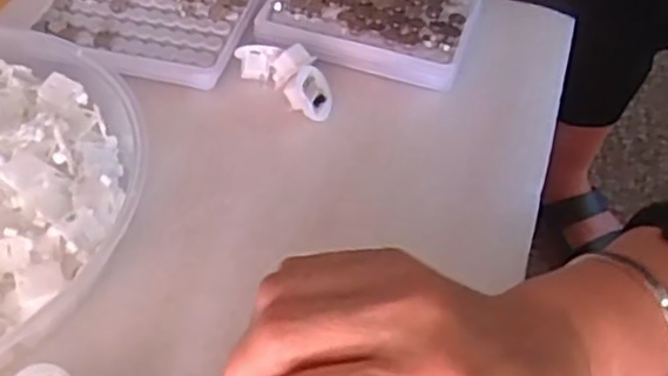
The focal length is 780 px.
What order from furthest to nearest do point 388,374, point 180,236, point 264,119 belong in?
point 264,119 → point 180,236 → point 388,374

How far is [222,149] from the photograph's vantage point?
17.51 inches

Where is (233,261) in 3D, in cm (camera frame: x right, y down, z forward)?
(-5.1, 3.6, 39.7)

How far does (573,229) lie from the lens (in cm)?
123.1

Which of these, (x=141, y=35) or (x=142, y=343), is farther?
(x=141, y=35)

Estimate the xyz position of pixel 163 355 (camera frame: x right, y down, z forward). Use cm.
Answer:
(-7.8, 7.5, 36.8)

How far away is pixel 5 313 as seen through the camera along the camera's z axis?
1.184ft

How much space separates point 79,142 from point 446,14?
0.237 metres

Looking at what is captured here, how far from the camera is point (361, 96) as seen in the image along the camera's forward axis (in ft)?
1.558

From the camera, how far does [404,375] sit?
23.0 cm

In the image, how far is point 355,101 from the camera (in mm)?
471

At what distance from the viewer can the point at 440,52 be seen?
46.5 cm

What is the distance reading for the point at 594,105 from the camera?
1.043 meters

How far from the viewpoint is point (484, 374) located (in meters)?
0.242

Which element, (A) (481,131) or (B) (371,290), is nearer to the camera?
(B) (371,290)

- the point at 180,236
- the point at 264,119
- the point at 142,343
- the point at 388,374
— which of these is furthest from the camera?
the point at 264,119

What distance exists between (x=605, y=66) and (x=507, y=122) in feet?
1.820

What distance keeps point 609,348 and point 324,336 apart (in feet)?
0.381

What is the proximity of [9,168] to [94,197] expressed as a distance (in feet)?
0.145

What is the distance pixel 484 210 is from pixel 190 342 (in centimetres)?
16.7

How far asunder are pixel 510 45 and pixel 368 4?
0.318ft

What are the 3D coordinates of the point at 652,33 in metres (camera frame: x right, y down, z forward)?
(0.379, -0.184, 0.903)

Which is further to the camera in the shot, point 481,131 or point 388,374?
point 481,131
